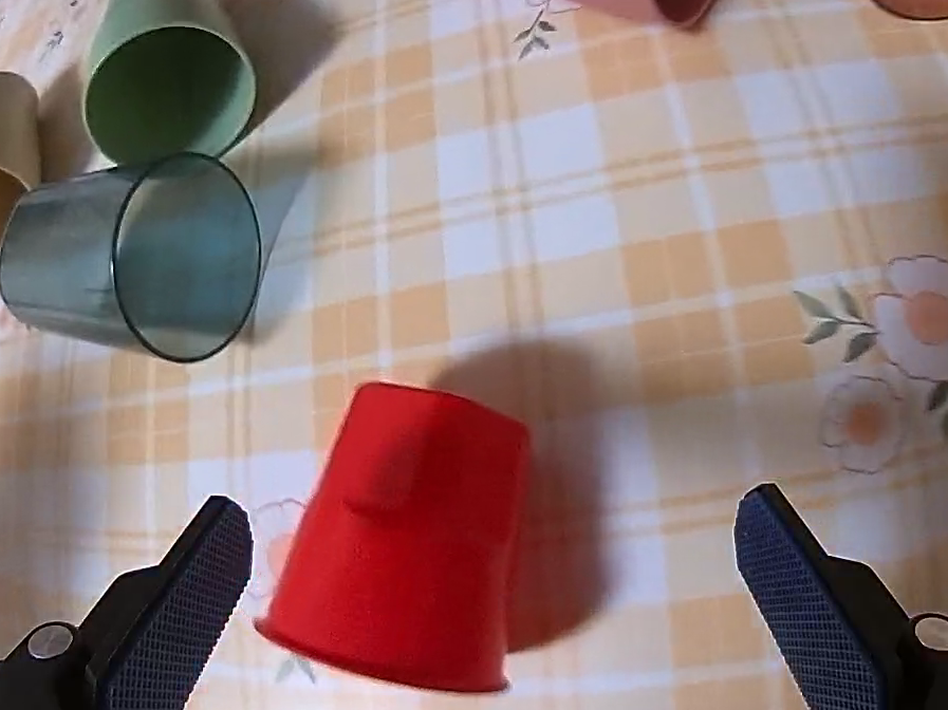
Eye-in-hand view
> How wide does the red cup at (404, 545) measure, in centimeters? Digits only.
5.1
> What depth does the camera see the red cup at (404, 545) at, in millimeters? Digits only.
134
